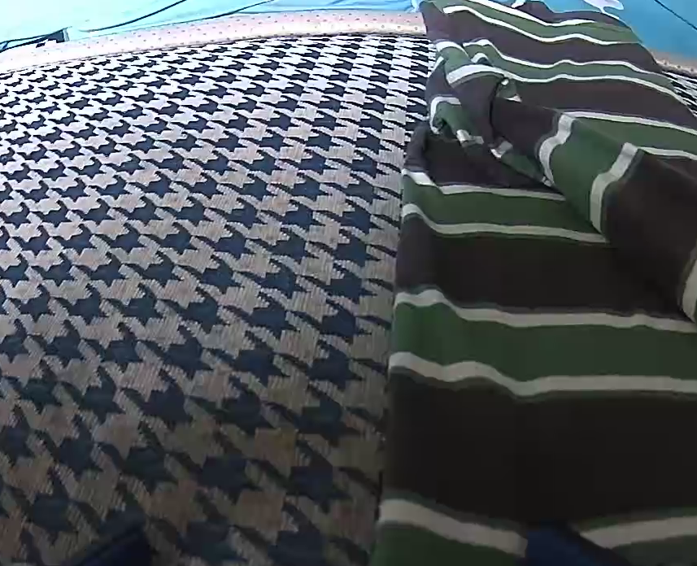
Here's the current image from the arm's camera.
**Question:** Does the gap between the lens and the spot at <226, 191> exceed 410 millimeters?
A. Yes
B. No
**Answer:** B

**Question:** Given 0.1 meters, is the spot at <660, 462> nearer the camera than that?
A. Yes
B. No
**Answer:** B

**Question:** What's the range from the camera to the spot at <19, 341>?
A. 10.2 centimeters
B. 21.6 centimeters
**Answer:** B

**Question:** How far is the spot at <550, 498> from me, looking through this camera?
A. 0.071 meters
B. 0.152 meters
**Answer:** B

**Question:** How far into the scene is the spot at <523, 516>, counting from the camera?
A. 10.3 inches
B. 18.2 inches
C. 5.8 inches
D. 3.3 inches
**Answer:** C

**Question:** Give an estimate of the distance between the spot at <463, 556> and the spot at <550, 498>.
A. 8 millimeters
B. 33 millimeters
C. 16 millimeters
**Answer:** B

